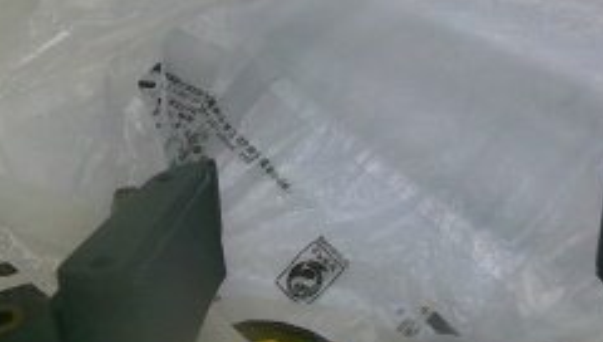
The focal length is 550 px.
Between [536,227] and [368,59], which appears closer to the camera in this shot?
[536,227]

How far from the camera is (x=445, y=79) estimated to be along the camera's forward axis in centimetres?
19.9

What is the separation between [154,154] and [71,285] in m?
0.150

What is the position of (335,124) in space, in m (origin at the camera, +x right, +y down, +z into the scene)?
(0.013, -0.017, 0.203)

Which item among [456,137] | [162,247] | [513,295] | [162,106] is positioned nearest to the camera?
[162,247]

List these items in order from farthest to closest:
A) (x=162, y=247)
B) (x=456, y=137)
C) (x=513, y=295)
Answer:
(x=456, y=137) → (x=513, y=295) → (x=162, y=247)

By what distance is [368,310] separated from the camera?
165mm

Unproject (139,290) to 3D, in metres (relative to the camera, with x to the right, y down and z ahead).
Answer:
(-0.019, 0.014, 0.066)

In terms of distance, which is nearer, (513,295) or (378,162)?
(513,295)

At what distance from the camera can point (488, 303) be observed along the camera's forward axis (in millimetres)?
155

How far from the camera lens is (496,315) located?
0.501 ft

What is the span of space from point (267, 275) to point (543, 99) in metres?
0.112

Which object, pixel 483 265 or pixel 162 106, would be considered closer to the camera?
pixel 483 265

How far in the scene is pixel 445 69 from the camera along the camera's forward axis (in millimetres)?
201

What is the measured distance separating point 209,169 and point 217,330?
27 millimetres

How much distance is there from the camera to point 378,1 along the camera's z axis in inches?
8.91

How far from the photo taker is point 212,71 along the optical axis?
230mm

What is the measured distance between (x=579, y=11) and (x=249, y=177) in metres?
0.140

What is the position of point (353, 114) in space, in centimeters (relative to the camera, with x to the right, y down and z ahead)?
(2.0, -2.1, 20.3)

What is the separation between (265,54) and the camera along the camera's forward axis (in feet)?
0.747

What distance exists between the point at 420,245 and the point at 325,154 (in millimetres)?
49

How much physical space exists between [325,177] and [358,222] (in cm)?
2.1

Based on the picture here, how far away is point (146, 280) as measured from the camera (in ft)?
0.225
